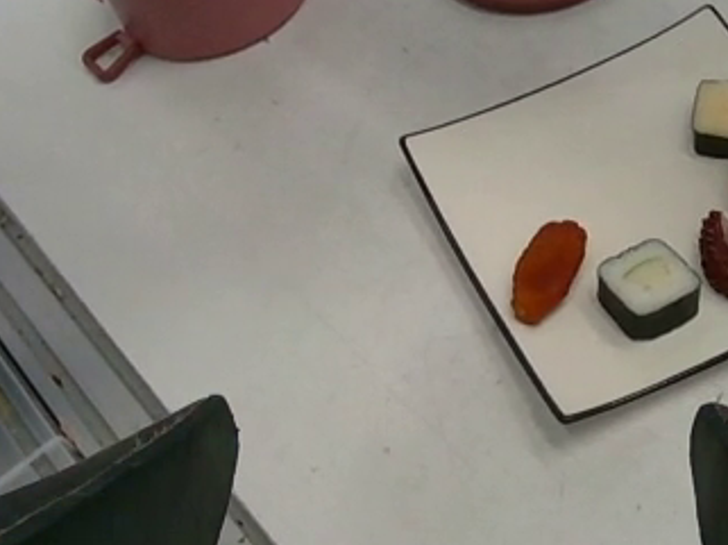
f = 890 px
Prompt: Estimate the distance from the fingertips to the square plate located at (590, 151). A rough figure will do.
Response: 39 centimeters

